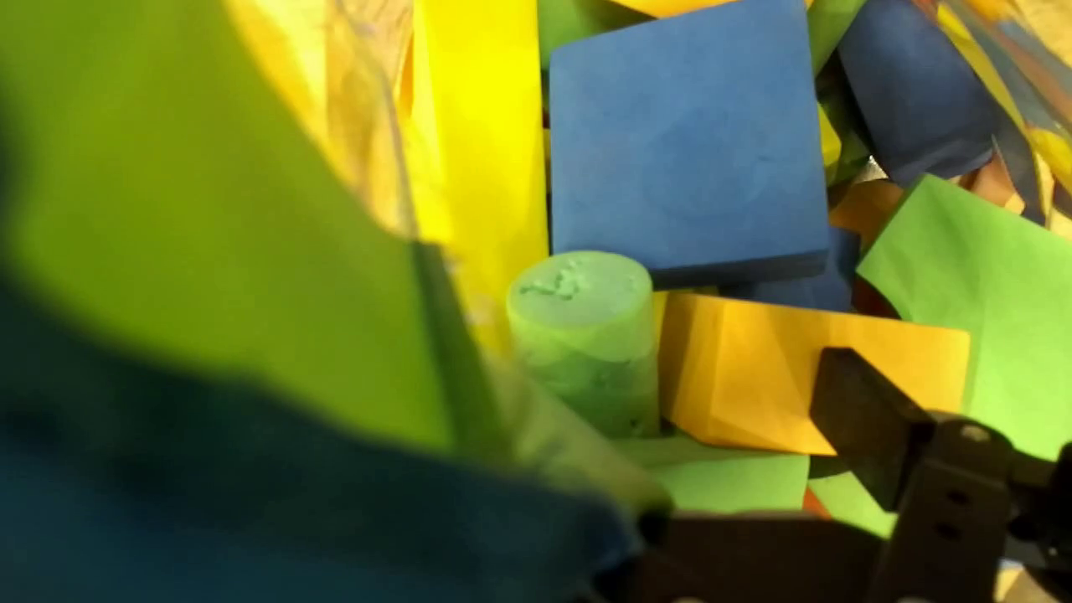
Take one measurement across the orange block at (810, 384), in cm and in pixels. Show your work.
True size ≈ 3.8 cm
Edge pixels: (802, 454), (819, 310)
Size in pixels = √((819 - 802)² + (454 - 310)²) = 145 px
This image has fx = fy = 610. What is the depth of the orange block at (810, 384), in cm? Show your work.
Depth = focal length · true size / size in pixels = 610 · 3.8 / 145 = 16.0 cm
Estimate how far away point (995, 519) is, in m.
0.086
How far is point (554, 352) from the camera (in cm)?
15.6
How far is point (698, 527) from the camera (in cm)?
9.2
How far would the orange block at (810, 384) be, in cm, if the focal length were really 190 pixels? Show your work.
Depth = focal length · true size / size in pixels = 190 · 3.8 / 145 = 5.0 cm
